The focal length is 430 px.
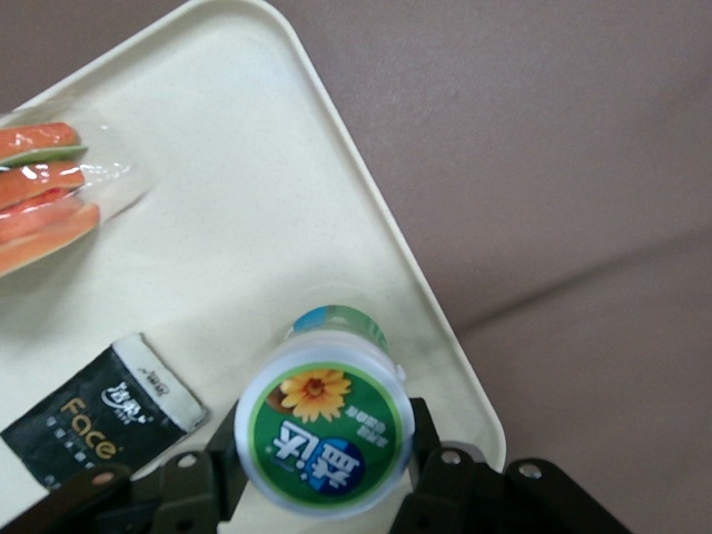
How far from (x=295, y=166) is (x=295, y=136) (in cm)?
1.4

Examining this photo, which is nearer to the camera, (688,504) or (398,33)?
(398,33)

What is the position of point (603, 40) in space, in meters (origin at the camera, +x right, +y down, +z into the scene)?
(0.109, -0.102, 0.191)

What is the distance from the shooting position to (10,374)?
0.222 metres

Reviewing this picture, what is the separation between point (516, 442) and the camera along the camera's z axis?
216 mm

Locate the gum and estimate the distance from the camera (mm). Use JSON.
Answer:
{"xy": [325, 434], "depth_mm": 127}

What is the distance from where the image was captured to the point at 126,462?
7.71 inches

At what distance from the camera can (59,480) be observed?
198 mm

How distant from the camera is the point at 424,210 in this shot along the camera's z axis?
0.203m

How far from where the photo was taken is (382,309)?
208 millimetres

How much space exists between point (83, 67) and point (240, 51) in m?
0.071

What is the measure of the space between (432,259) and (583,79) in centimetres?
10.6

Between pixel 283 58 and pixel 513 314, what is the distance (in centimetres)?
16.2

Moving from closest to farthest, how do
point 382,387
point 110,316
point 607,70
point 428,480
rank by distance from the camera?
1. point 428,480
2. point 382,387
3. point 607,70
4. point 110,316

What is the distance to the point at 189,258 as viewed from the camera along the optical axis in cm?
21.0

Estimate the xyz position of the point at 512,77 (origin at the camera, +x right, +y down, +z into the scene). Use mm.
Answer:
(69, -87, 194)

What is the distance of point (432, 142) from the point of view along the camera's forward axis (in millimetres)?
199

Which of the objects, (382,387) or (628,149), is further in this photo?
(628,149)
